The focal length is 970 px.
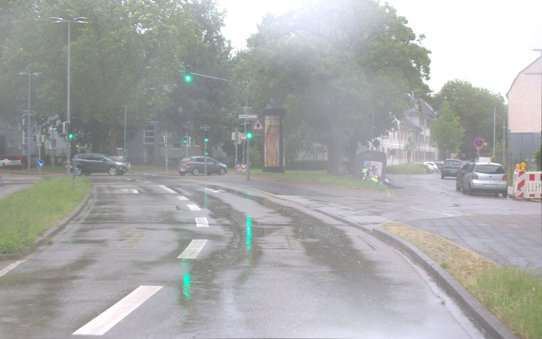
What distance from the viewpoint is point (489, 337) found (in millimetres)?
8097

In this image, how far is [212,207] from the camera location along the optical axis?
25.9 meters

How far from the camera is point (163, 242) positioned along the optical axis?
625 inches

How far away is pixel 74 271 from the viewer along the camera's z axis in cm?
1202

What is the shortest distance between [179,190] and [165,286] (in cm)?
2731

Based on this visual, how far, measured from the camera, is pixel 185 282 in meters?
11.2

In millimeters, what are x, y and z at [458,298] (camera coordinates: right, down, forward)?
(1995, 1386, 10227)

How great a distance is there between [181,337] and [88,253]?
20.6 ft

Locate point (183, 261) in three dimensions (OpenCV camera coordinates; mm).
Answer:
(-1156, 1285, 13122)

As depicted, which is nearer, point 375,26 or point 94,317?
point 94,317

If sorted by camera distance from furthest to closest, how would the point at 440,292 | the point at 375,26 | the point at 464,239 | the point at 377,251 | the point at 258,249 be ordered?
the point at 258,249 → the point at 375,26 → the point at 464,239 → the point at 377,251 → the point at 440,292

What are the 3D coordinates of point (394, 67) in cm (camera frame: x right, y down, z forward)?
(717, -564, 5548)

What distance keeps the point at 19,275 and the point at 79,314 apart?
5.08 m

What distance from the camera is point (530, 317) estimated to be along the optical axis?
25.1 feet

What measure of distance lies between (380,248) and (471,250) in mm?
1469

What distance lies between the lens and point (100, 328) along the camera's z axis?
8.26 m

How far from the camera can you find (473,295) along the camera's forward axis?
393 inches

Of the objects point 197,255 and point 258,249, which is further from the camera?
point 258,249

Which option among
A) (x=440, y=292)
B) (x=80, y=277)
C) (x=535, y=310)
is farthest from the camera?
(x=80, y=277)

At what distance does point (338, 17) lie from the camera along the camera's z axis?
168ft

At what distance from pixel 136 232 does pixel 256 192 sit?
1471 inches

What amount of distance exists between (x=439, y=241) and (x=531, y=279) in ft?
19.1

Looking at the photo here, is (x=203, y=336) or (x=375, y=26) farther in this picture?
(x=375, y=26)
